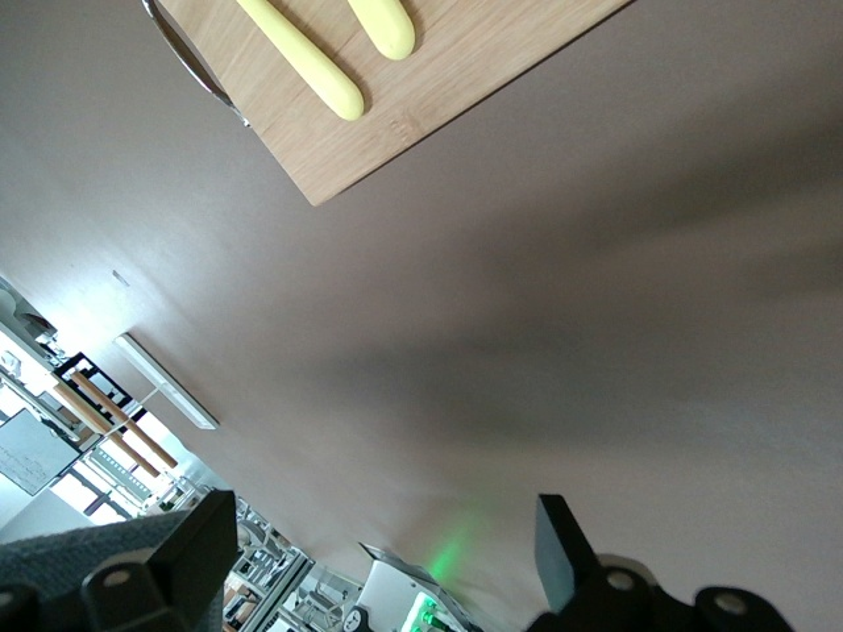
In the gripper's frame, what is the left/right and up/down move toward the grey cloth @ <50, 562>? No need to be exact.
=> 15 cm left, 5 cm down
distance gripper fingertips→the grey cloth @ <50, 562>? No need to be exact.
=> 17 cm
